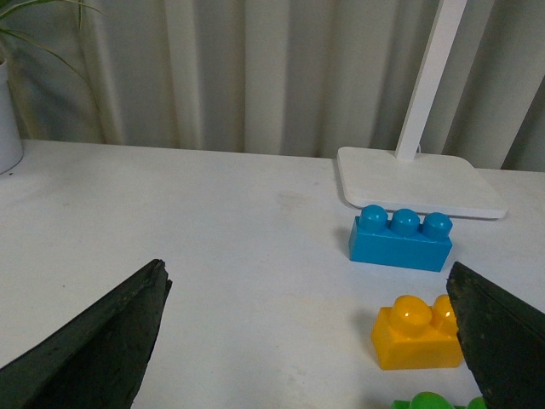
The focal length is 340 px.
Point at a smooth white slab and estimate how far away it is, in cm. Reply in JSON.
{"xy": [444, 183], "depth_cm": 48.8}
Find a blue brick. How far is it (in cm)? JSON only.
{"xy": [400, 242], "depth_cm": 34.2}
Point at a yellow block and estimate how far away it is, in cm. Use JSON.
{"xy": [413, 336], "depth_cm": 24.2}
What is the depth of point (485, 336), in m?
0.084
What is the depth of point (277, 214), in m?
0.433
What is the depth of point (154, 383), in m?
0.244
